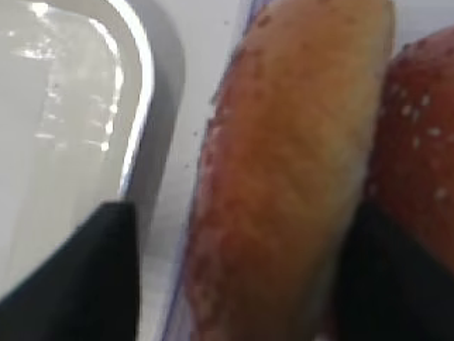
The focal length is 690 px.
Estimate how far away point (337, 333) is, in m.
0.120
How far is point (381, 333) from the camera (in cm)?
9.3
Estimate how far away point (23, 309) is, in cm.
8.2
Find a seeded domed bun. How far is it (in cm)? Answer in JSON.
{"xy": [286, 148], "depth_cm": 10.2}
